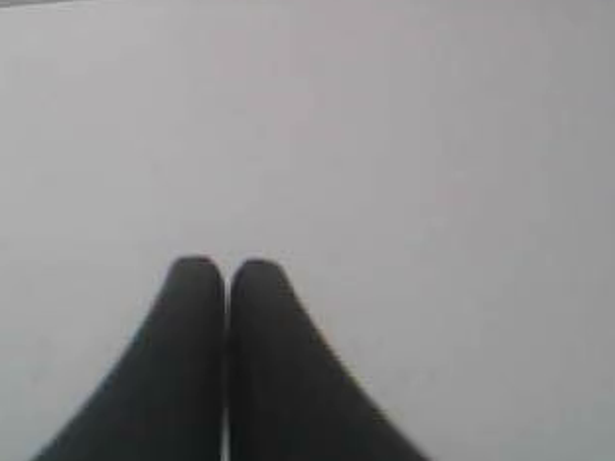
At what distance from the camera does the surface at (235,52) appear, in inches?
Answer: 24.9
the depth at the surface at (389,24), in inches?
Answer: 25.4
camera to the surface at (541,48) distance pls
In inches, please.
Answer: 23.4
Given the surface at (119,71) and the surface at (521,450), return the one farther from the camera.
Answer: surface at (119,71)
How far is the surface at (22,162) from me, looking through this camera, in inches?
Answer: 21.1
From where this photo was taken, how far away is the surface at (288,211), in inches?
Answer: 18.7
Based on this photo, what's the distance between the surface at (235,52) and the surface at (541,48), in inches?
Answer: 7.5
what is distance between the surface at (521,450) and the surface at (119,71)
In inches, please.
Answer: 14.8
